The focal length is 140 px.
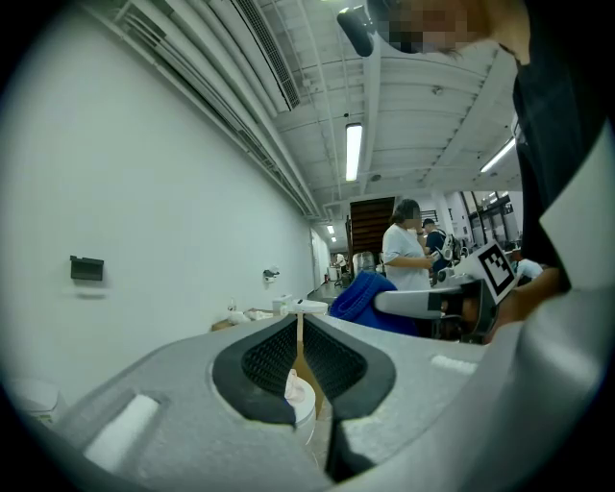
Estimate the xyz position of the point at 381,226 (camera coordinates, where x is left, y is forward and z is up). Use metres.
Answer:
(-2.293, 3.994, 0.497)

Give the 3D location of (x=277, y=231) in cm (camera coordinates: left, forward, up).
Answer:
(44.4, 244.3, 20.4)

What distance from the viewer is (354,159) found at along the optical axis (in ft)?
6.215

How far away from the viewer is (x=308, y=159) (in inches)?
94.13

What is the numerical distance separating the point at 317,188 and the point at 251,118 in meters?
2.381

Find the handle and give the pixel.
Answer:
(299, 345)

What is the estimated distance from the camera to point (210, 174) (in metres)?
1.157

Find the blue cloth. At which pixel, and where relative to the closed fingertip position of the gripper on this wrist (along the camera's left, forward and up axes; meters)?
(367, 295), offset (-0.067, 0.048, -0.008)

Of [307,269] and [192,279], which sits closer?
[192,279]

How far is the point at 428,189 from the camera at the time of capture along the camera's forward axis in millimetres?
2943

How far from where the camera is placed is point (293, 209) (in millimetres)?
3456

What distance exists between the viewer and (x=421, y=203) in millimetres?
3341

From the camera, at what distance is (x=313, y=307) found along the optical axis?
2165 mm

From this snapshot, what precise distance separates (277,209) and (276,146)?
103.9cm

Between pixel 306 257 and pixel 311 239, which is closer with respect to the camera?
pixel 306 257

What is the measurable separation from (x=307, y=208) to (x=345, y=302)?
11.854ft

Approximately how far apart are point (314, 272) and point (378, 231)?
233.6 centimetres

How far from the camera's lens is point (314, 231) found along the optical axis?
4.733 m

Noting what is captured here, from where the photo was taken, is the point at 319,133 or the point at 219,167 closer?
the point at 219,167
